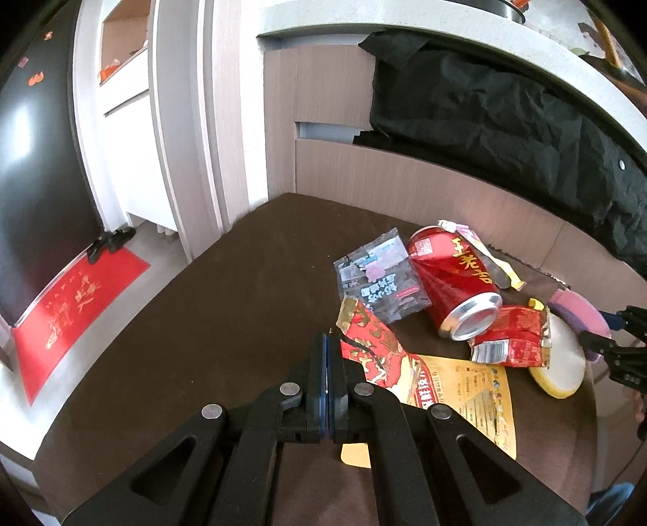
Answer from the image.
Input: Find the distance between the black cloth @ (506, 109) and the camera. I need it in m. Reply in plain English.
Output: The black cloth @ (506, 109) lies at roughly 0.188 meters from the camera.
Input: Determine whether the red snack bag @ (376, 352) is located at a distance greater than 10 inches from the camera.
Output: no
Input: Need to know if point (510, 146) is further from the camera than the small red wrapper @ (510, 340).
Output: yes
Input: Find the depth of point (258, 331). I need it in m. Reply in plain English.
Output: The distance from the camera to point (258, 331) is 0.207 meters.
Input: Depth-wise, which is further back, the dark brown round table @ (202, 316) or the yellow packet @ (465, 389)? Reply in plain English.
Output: Of the two, the dark brown round table @ (202, 316) and the yellow packet @ (465, 389), the farther is the dark brown round table.
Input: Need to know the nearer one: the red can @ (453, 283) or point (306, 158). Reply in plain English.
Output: In this photo, of the red can @ (453, 283) and point (306, 158), the one closer to the camera is the red can @ (453, 283).
